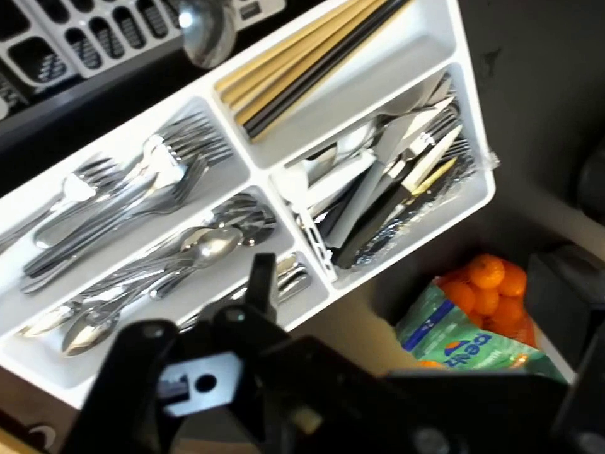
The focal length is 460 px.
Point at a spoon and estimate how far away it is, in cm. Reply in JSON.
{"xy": [200, 35], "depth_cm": 25.0}
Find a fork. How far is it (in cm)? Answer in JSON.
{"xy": [91, 180], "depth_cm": 38.5}
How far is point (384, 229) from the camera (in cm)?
51.1
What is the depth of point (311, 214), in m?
0.486
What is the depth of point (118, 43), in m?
0.236
